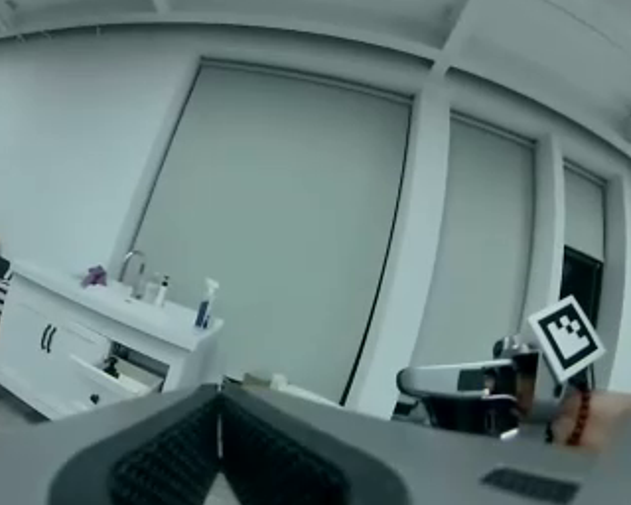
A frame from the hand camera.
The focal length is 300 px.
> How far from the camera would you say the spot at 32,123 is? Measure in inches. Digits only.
58.9
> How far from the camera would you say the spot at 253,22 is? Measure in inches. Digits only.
65.0
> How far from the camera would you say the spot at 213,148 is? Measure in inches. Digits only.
71.1
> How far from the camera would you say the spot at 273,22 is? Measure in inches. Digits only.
64.8
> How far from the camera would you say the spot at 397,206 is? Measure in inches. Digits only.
75.2
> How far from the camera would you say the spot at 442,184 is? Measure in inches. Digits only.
70.3
